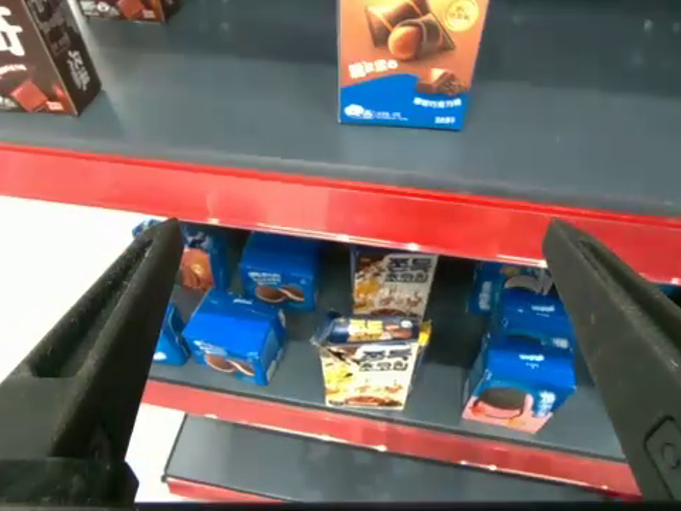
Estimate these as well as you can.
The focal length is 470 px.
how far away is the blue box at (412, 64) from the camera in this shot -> About 0.293 m.
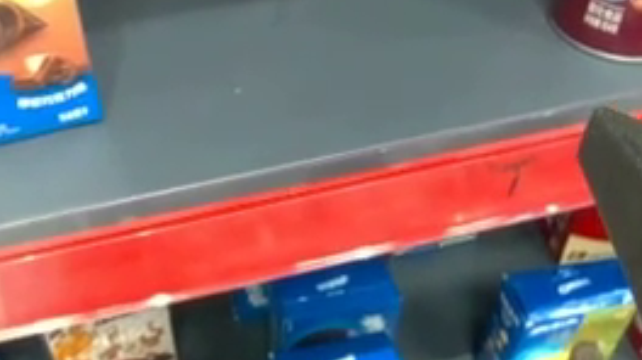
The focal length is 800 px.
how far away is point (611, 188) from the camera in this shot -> About 0.124 m.
